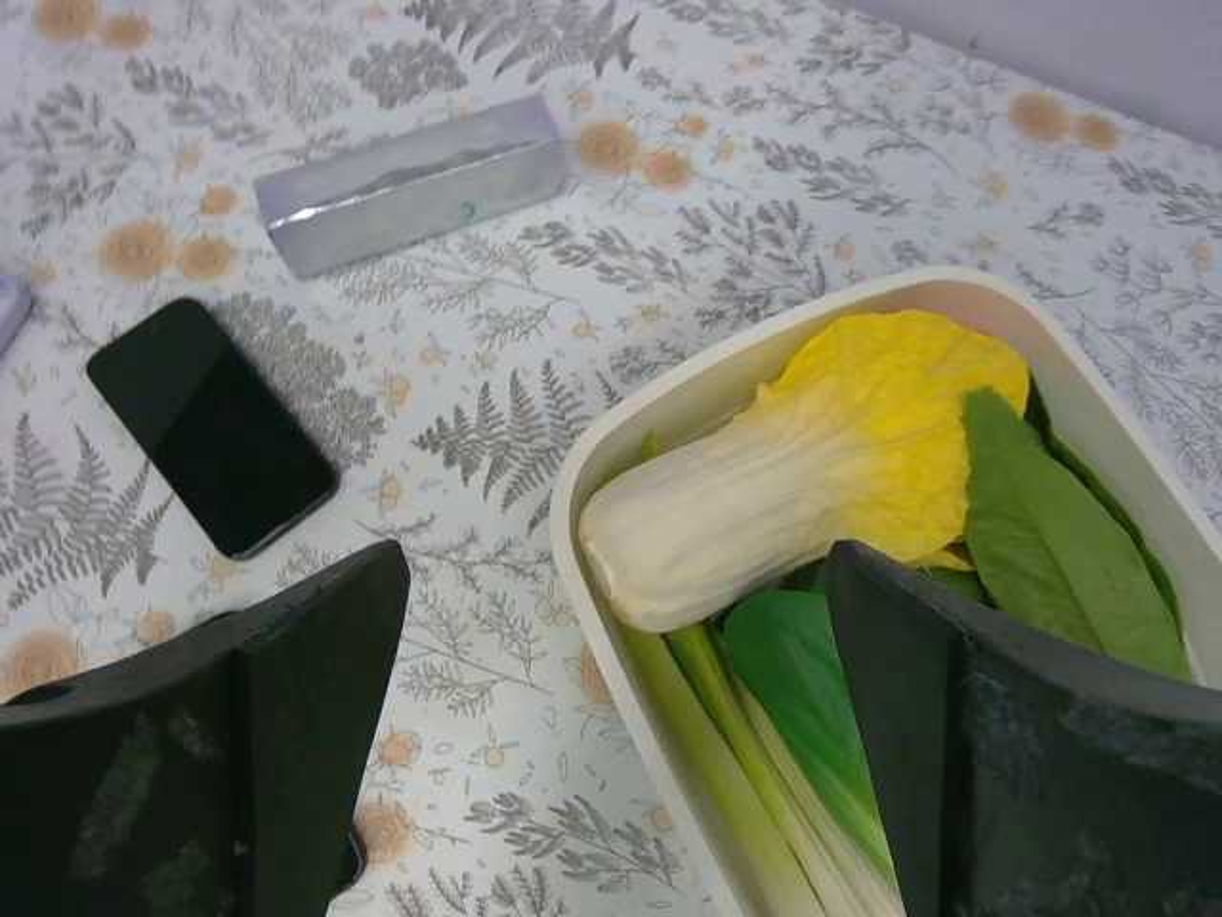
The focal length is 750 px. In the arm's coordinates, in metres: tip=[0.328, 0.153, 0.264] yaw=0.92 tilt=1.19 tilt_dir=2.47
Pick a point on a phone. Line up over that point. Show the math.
Phone: pixel (231, 449)
Going straight down, the gripper lands at: (595, 643)
Offset right in the picture ≈ -0.194 m
Offset up in the picture ≈ 0.106 m
Picture right, in the arm's axes = (cos(yaw), sin(yaw)) = (cos(0.92), sin(0.92)) = (0.606, 0.796)
Picture up, in the arm's axes = (-sin(yaw), cos(yaw)) = (-0.796, 0.606)
Move = offset right · picture right + offset up · picture up = -0.194 · (0.606, 0.796) + 0.106 · (-0.796, 0.606) = (-0.202, -0.090) m
Goal = tip + move = (0.328, 0.153) + (-0.202, -0.090) = (0.126, 0.063) m
Distance to move = √((-0.202)² + (-0.090)²) = 0.221 m
Already lined up (within 0.02 m)? 0.221 ≥ 0.02, so no
